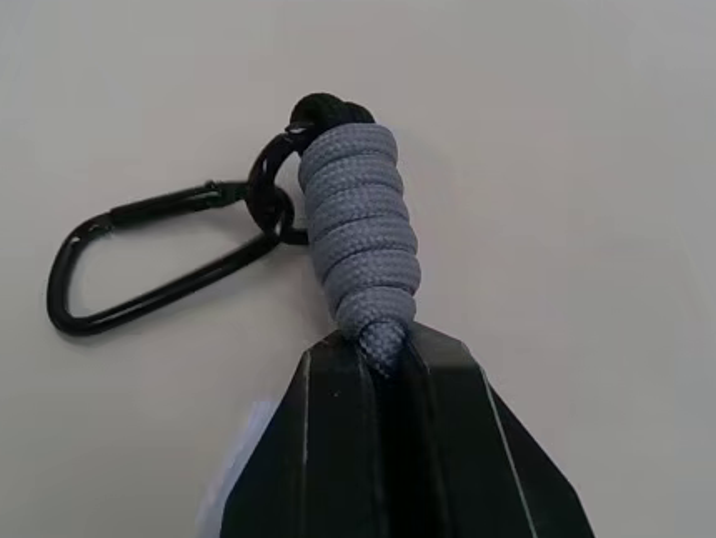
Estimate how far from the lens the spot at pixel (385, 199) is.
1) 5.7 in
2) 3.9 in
2
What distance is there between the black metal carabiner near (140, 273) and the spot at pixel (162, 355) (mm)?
17 mm
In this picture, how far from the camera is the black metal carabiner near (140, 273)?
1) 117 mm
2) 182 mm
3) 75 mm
1
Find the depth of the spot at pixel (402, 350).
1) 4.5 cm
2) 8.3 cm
2
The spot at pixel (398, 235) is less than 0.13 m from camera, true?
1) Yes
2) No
1
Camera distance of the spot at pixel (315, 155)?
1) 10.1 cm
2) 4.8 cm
1
